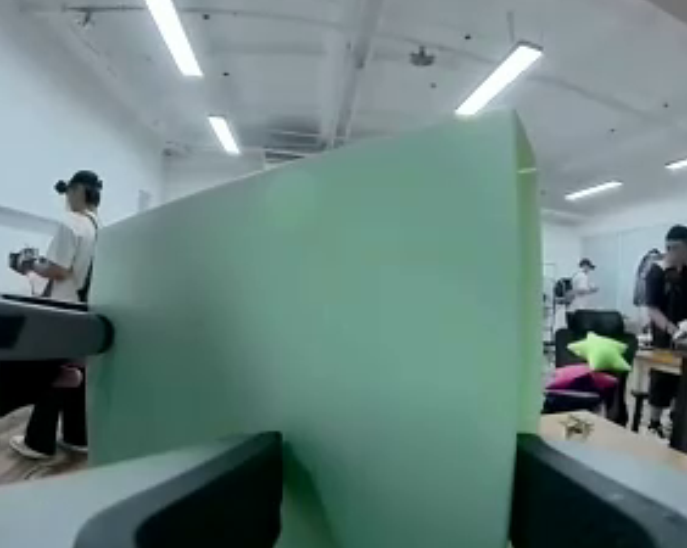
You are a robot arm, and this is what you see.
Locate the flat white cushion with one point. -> not in view
Find the green sheet. Give the pixel, then the depth in centimeters. -> (349,398), 9 cm
How far is point (310,47) from point (520,454), in centimeters? No need to be exact. -> 401
